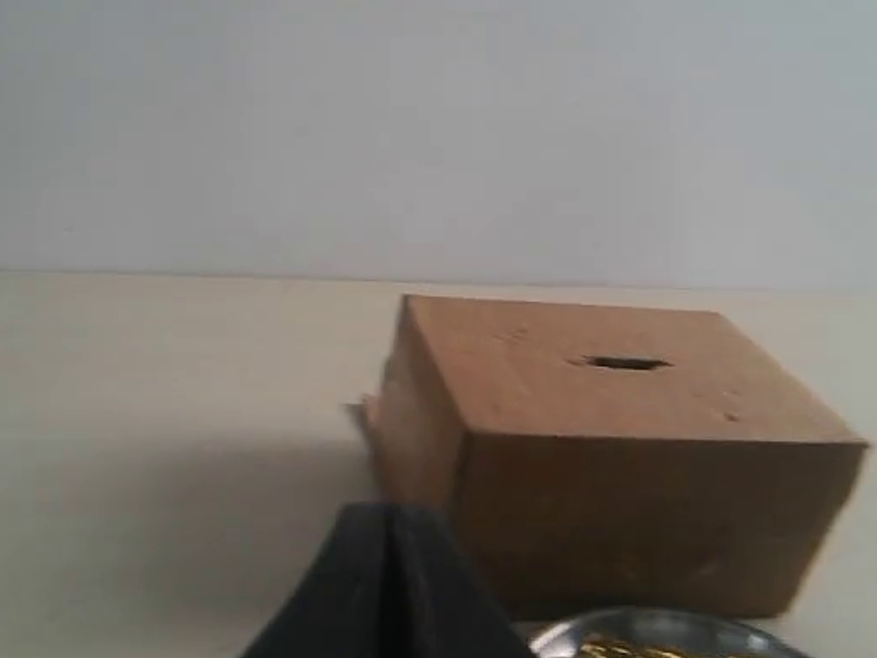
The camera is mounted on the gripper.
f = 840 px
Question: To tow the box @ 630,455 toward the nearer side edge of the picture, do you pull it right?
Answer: yes

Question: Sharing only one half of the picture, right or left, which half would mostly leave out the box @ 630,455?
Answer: left

